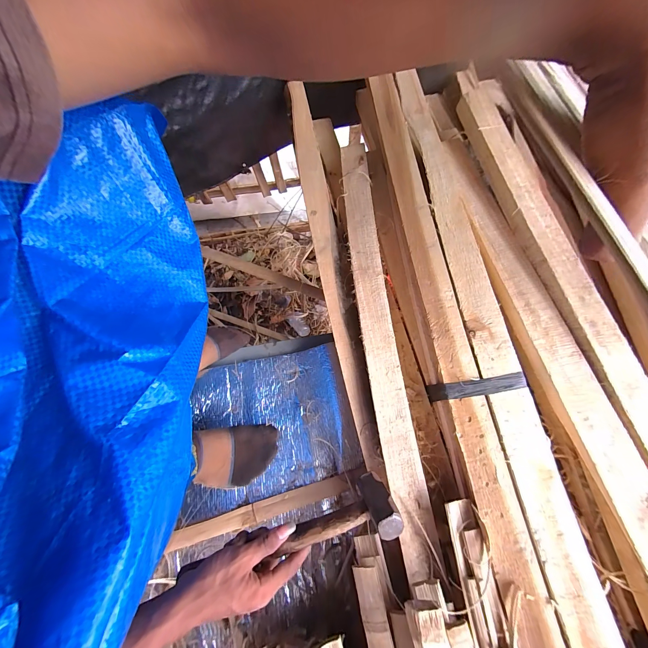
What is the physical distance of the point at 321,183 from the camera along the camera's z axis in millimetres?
545

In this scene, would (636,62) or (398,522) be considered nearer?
(636,62)

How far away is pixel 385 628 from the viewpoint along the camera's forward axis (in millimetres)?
328

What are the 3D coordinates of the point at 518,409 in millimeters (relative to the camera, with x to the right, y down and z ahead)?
(252, 111, 369)

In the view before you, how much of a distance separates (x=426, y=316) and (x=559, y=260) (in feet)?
0.64

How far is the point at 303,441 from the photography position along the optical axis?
0.52m

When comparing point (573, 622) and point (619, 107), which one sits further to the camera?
point (573, 622)

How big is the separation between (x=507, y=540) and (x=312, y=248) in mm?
1023

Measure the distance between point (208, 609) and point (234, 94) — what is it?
2.606 ft

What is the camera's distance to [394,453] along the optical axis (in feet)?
1.32

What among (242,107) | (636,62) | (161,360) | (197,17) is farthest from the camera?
(242,107)

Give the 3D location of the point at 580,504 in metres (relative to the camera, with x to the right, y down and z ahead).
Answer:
(0.326, 0.230, 0.364)

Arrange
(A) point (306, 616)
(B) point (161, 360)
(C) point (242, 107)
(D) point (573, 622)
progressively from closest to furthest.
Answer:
(B) point (161, 360) < (D) point (573, 622) < (A) point (306, 616) < (C) point (242, 107)

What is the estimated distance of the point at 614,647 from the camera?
289 mm

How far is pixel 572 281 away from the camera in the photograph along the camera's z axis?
395 mm

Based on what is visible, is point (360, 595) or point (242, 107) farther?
point (242, 107)

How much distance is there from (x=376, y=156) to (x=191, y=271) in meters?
0.46

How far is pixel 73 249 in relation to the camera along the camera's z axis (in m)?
0.23

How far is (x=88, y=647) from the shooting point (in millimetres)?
124

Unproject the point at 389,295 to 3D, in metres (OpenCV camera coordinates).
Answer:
(0.115, -0.051, 0.506)

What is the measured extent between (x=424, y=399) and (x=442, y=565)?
20.3 cm

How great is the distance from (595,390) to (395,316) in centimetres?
27.5

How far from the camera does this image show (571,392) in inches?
14.35
